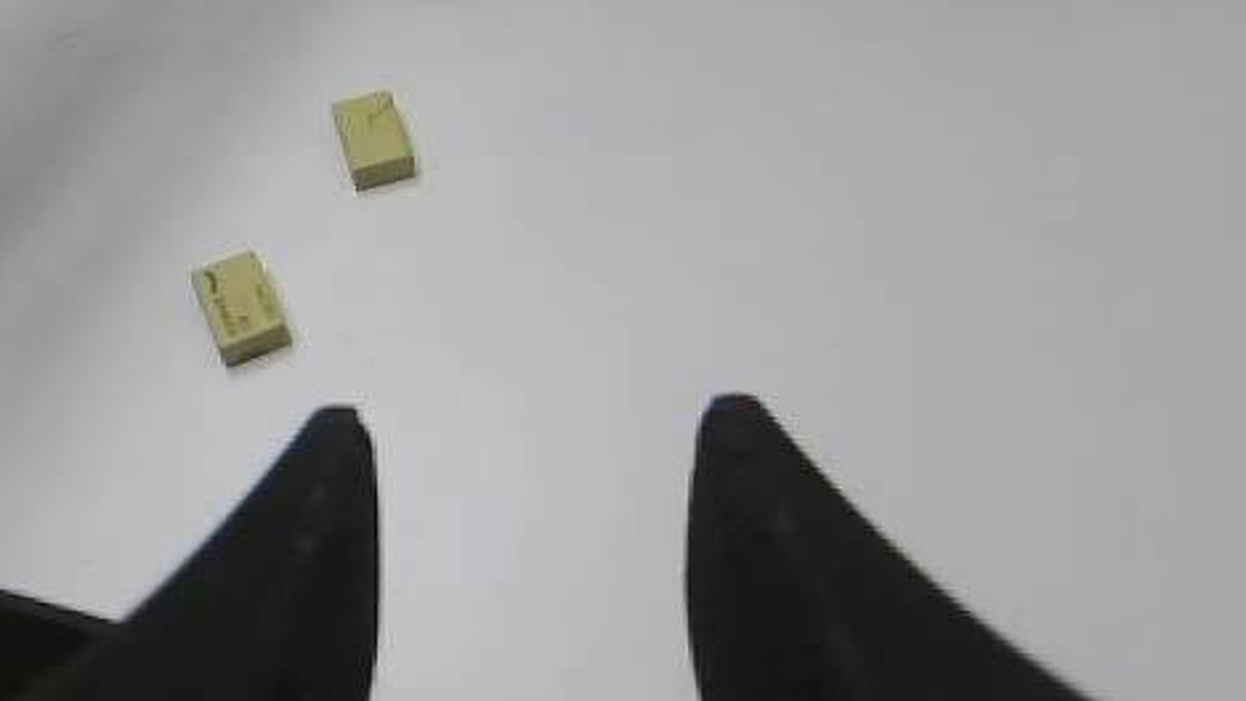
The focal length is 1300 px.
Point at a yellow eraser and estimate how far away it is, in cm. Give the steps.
Location: (235, 290)
Edge pixels: (210, 320), (274, 295)
Apparent size = √((274 - 210)² + (320 - 295)²) = 69 px
True size ≈ 2.0 cm
Depth = focal length · true size / apparent size = 1300 · 2.0 / 69 = 37.7 cm
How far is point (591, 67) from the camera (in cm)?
45.5
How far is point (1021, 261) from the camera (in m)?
0.395
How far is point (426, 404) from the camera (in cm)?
37.4
